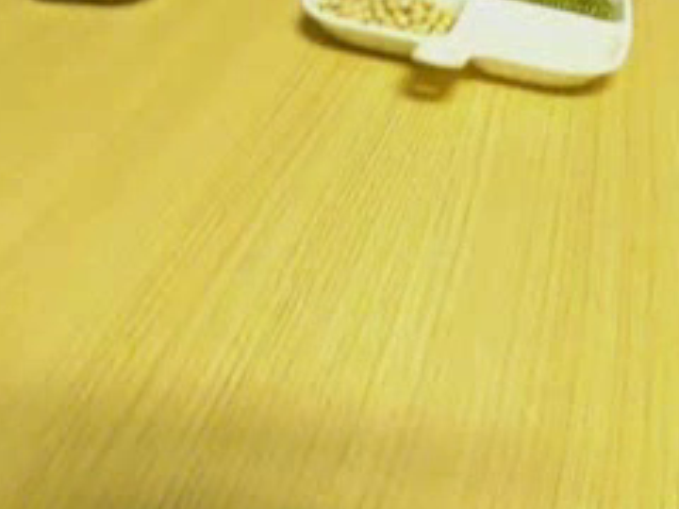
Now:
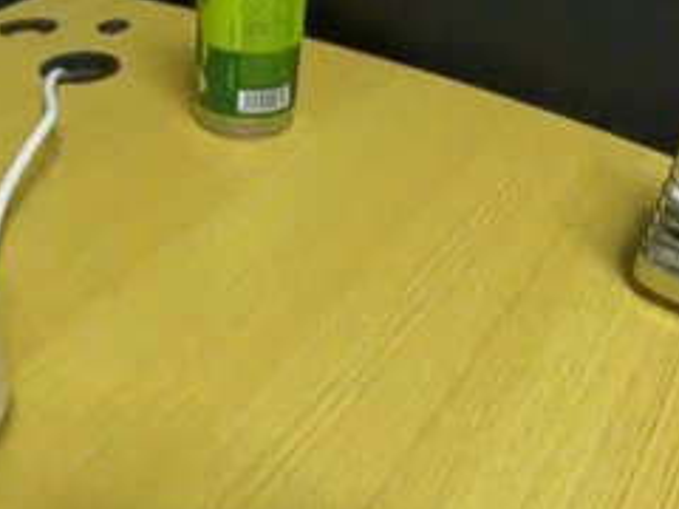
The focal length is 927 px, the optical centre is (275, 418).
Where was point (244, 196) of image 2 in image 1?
out of view
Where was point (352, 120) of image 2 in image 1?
out of view
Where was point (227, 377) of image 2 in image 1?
out of view
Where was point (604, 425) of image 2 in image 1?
out of view
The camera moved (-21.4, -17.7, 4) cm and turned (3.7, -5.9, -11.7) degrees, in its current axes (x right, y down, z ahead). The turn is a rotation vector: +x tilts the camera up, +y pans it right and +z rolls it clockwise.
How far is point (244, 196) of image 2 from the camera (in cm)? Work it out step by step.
Same point in image 1: out of view, so can't triangulate
Estimated depth ≈ 47.8 cm
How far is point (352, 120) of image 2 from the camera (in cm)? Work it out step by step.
Same point in image 1: out of view, so can't triangulate
Estimated depth ≈ 55.0 cm
